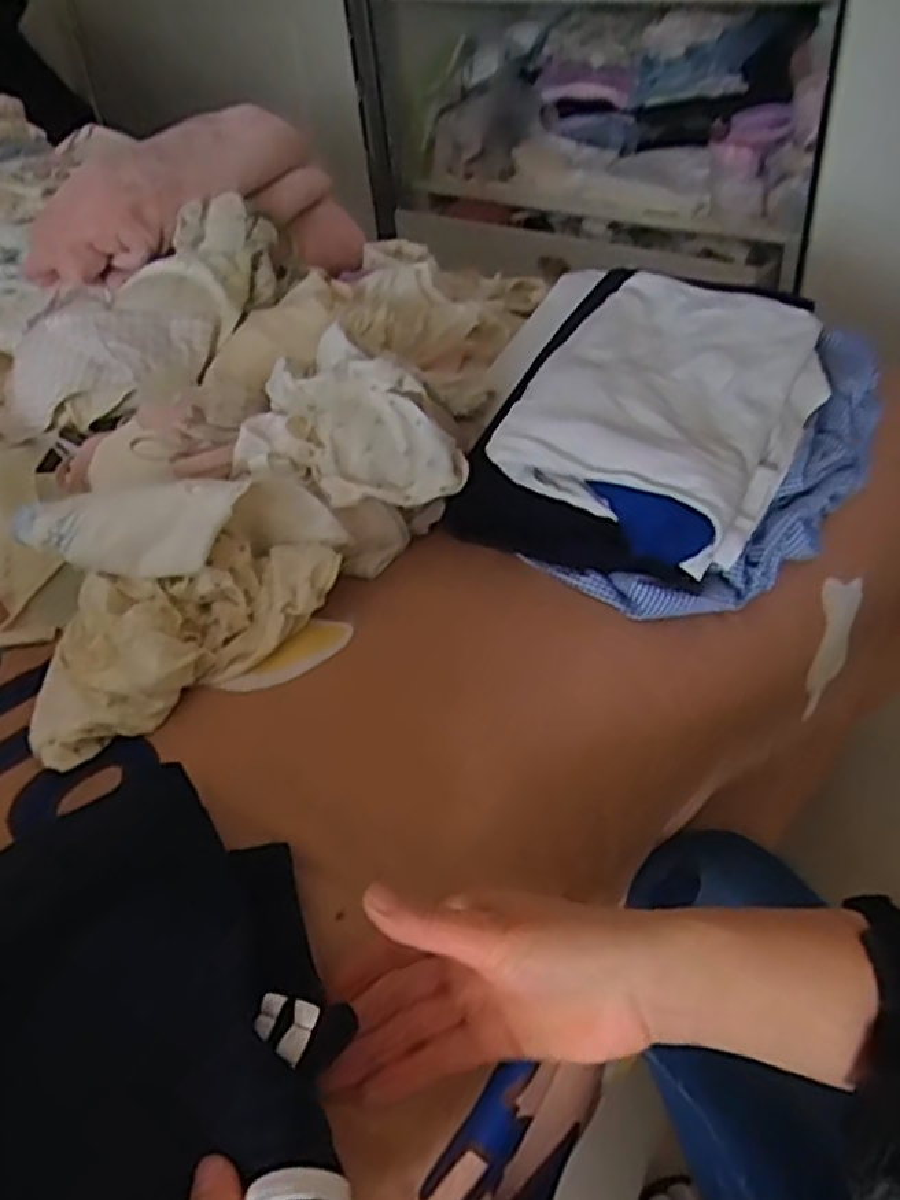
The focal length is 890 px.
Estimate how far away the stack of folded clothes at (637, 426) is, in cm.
65.3
